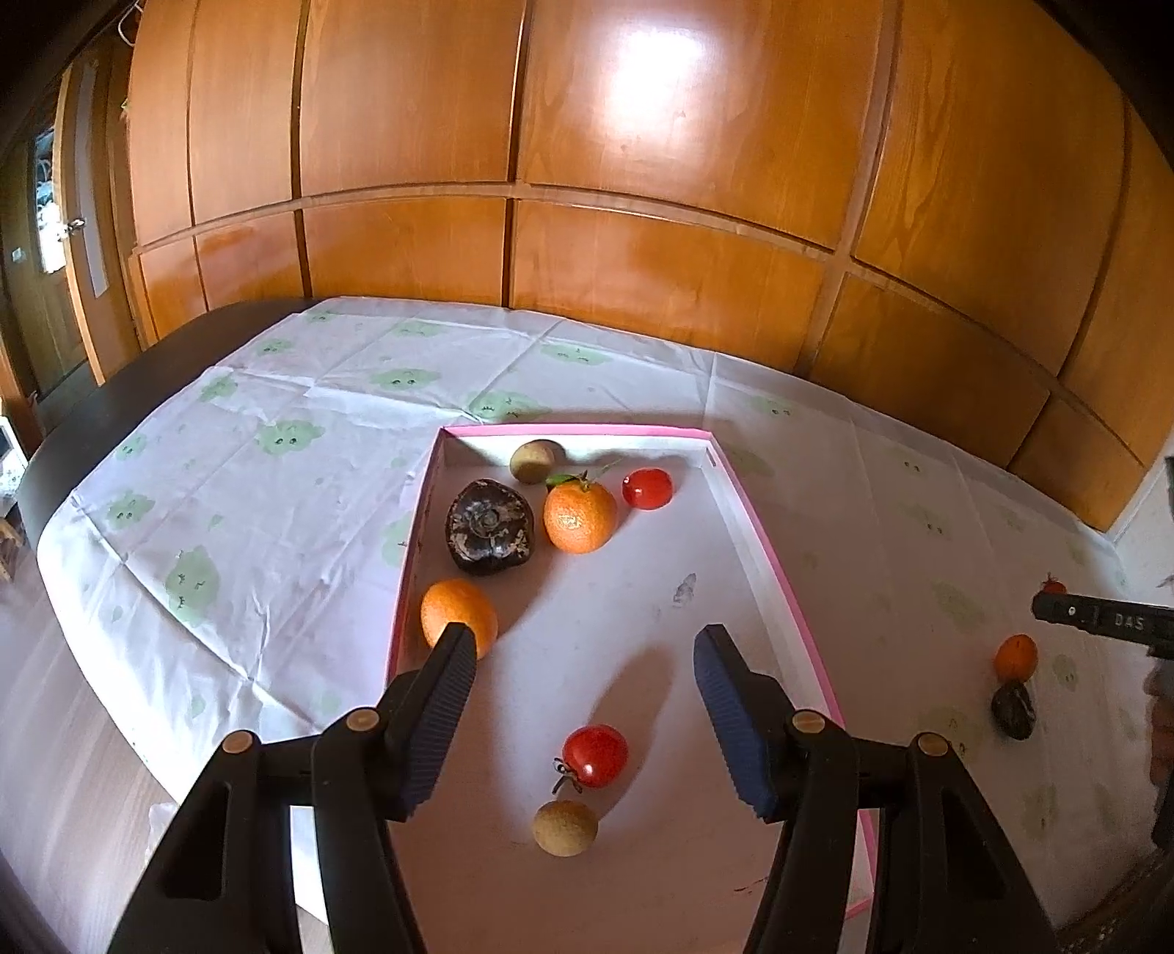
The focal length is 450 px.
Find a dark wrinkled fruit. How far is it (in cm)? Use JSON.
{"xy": [491, 518], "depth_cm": 23.2}
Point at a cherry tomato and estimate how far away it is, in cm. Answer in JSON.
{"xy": [646, 488], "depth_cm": 27.4}
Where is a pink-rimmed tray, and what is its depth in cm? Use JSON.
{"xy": [596, 630], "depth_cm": 22.2}
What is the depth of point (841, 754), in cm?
6.1
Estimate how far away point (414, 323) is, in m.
0.478
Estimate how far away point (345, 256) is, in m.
0.542
